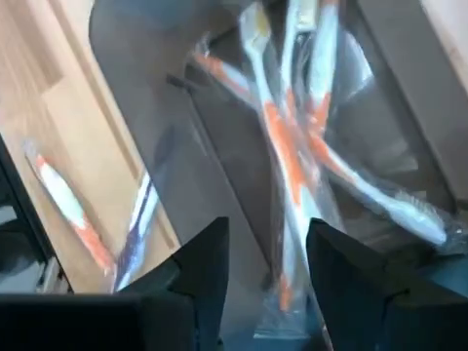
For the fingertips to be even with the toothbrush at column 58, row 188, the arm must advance 13.8 centimeters.
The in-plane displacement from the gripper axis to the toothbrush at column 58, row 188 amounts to 15.7 centimeters to the left and 4.2 centimeters down.
